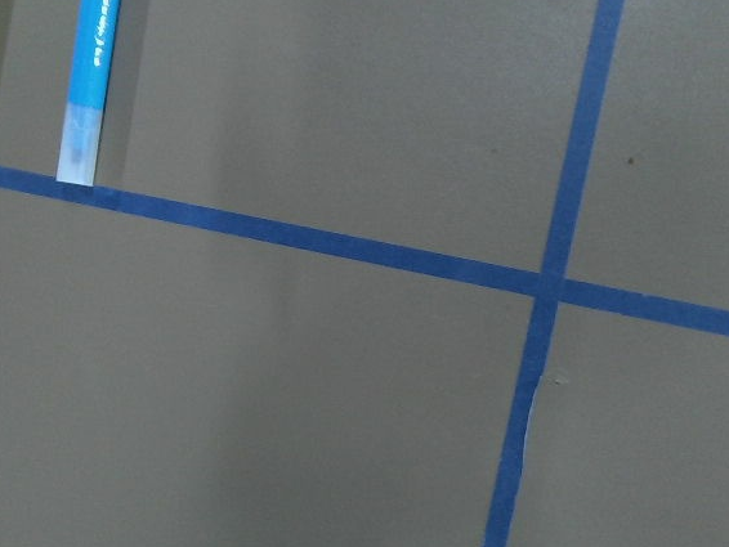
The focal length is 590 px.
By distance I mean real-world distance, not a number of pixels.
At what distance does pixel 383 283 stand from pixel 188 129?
0.369 feet

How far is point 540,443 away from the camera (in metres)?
0.252

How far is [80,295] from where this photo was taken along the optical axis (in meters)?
0.279

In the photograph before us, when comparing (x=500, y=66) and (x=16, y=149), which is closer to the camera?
(x=500, y=66)

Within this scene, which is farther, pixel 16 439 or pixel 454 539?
pixel 16 439

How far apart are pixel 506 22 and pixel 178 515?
26.4 cm

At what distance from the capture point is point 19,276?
0.928 ft

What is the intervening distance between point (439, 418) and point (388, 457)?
0.094 feet

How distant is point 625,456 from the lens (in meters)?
0.248

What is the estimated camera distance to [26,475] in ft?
0.940

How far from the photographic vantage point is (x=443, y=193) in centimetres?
25.4

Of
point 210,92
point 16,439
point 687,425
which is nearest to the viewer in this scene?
point 687,425

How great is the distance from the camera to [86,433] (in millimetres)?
281

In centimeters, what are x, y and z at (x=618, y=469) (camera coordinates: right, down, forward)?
(10.6, 8.2, 24.8)

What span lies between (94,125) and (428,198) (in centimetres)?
15.3

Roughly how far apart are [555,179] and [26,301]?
249 mm

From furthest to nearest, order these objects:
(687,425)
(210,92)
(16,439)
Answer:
(16,439), (210,92), (687,425)

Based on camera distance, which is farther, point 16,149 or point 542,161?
point 16,149

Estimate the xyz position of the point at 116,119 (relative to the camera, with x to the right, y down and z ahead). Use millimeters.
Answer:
(-114, -71, 273)

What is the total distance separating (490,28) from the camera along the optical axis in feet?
0.815

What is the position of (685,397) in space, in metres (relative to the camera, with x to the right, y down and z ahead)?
(0.131, 0.051, 0.243)

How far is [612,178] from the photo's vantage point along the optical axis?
24.4cm
